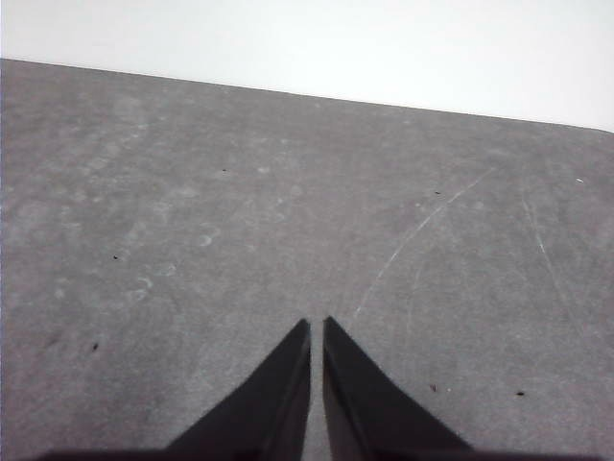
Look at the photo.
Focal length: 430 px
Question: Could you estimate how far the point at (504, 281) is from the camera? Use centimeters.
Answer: 34.9 cm

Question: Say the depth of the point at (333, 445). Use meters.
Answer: 0.103 m

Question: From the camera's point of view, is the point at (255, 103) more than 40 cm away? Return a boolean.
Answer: true

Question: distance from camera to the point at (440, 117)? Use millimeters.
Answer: 683 mm

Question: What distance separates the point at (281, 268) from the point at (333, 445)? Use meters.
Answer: 0.229 m

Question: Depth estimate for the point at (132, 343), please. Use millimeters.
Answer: 256 mm

